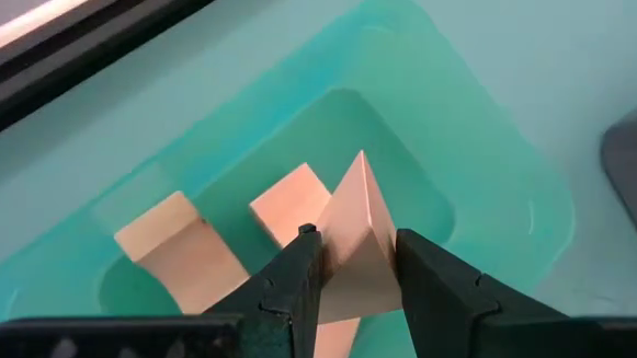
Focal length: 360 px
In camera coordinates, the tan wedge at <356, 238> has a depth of 3 inches.
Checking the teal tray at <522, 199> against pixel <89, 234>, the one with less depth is pixel <89, 234>.
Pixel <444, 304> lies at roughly 3 inches from the camera.
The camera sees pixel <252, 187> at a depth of 7 inches.
